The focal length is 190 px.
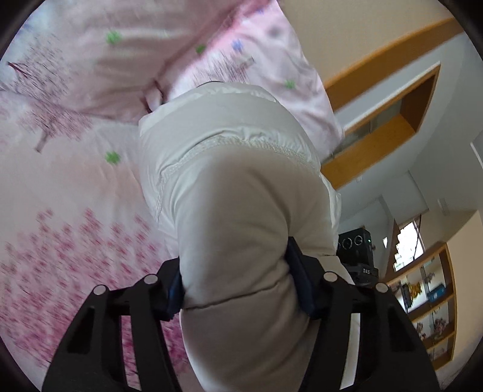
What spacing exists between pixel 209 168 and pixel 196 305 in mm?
70

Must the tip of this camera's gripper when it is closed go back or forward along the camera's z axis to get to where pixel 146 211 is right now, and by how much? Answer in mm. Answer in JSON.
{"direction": "forward", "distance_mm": 87}

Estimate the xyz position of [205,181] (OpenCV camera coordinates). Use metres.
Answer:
(-0.018, -0.008, 0.093)

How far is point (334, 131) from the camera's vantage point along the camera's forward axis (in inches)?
18.69

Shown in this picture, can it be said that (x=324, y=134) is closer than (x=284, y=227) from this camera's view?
No

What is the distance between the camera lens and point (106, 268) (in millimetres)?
138

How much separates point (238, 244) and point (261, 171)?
4.1cm

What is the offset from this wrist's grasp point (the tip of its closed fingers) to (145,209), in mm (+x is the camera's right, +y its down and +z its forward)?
(-123, -18, 87)

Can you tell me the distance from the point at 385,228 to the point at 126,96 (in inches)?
200.51

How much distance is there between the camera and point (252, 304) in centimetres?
7.6

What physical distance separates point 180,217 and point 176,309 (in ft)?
0.159

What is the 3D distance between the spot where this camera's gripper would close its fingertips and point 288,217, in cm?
4.3

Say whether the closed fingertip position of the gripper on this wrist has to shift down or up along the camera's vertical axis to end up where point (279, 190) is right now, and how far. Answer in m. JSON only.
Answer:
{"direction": "up", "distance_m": 0.038}

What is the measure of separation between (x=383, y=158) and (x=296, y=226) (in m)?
2.048

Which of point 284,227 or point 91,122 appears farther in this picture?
point 91,122

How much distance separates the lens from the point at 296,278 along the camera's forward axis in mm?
87

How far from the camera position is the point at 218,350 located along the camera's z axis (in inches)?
2.60

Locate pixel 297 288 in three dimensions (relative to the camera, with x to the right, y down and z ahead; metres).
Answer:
(0.030, 0.048, 0.085)

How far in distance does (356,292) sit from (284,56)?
1.229 feet

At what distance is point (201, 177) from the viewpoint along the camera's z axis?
0.094m

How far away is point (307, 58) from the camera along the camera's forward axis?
1.310ft

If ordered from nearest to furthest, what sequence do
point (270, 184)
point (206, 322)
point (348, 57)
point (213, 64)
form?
point (206, 322) < point (270, 184) < point (213, 64) < point (348, 57)

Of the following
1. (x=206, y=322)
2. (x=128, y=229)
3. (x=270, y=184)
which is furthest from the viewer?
(x=128, y=229)

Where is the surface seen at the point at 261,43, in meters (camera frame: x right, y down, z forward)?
(0.040, -0.287, 0.255)

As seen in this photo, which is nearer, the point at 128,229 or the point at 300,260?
the point at 300,260

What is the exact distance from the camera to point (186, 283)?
0.081m

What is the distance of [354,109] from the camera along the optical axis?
66.5 cm
